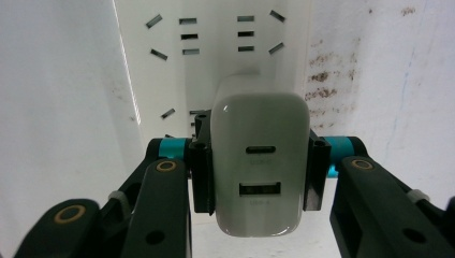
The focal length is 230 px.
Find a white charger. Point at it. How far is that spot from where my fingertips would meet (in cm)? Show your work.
Where the fingertips would meet: pixel (245, 142), depth ≈ 11.2 cm
White charger: pixel (260, 122), depth ≈ 7.4 cm
Ahead = object depth - fingertip depth = 7.4 - 11.2 = -3.8 cm
Right of the fingertips ≈ 0.2 cm
Down from the fingertips ≈ -0.9 cm
Distance = √(ahead² + right² + down²) = √((-3.8)² + 0.2² + (-0.9)²) = 3.9 cm
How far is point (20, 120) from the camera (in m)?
0.138
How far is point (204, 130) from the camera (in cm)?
9.1
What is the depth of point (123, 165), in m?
0.157
